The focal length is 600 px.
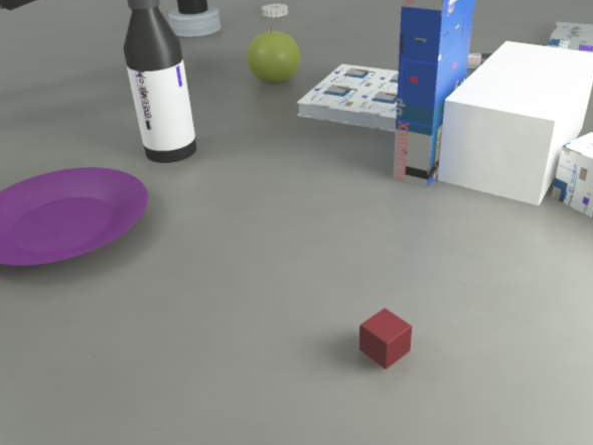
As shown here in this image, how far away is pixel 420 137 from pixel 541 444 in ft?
0.97

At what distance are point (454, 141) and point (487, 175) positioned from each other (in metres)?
0.04

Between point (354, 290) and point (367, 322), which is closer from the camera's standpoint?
point (367, 322)

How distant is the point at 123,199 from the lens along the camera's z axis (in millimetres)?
570

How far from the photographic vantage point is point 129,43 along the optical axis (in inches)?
23.04

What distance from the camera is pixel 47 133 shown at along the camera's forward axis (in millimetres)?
725

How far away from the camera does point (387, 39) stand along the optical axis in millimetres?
956

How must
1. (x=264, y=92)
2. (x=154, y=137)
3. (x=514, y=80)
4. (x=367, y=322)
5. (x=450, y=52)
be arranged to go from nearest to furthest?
(x=367, y=322)
(x=450, y=52)
(x=514, y=80)
(x=154, y=137)
(x=264, y=92)

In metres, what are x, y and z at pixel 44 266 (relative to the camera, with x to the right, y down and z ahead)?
(-0.211, 0.037, 0.508)

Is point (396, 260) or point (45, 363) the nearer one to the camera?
point (45, 363)

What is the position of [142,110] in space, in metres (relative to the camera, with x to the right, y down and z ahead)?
(-0.158, -0.115, 0.619)

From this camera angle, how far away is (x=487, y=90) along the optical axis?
554mm

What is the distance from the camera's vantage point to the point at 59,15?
1166mm

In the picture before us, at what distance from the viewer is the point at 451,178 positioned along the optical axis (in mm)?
581

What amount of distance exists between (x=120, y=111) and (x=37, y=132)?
10.2 centimetres

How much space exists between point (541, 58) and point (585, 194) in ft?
0.56

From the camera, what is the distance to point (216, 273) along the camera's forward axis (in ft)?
1.60
